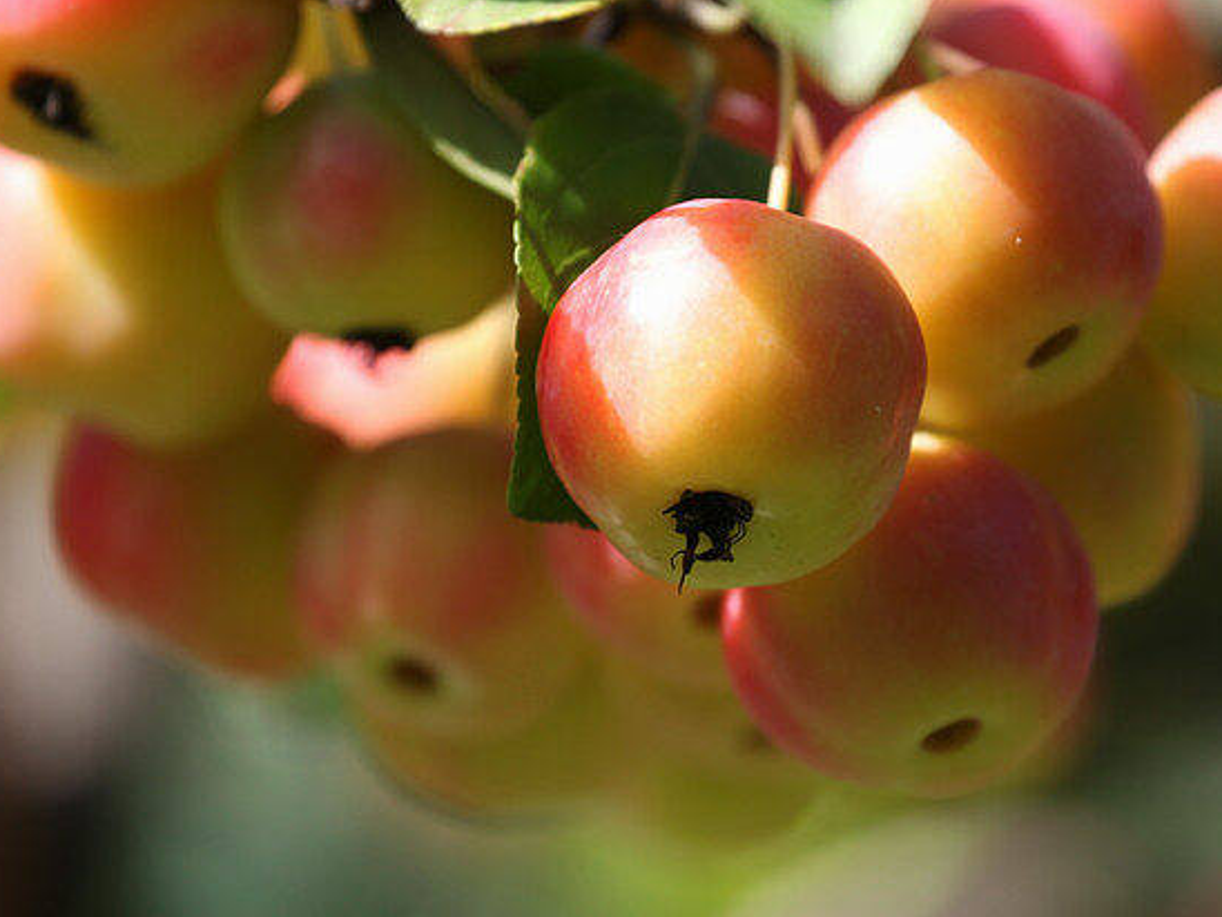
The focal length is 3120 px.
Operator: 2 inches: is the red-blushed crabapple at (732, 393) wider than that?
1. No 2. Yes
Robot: 1.
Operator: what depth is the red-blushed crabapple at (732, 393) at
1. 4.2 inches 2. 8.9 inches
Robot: 2.
